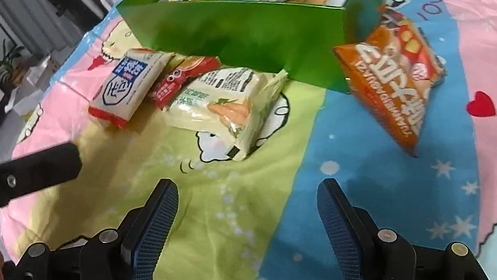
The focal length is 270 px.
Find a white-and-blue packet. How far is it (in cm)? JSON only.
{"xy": [126, 90], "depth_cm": 23.1}
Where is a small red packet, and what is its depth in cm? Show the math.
Position in the image: (182, 82)
Endpoints: (153, 99), (210, 56)
Span in the image = sqrt((210 - 153)**2 + (99 - 56)**2) = 71 px
Physical span ~ 5.8 cm
Distance = focal length * physical span / span in the image = 270 * 5.8 / 71 = 22.1 cm
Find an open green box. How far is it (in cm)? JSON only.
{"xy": [251, 34], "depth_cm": 19.3}
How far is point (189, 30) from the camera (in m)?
0.232
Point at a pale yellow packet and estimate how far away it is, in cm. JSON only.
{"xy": [229, 108], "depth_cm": 17.9}
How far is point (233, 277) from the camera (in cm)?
12.9
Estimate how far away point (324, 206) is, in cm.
10.6
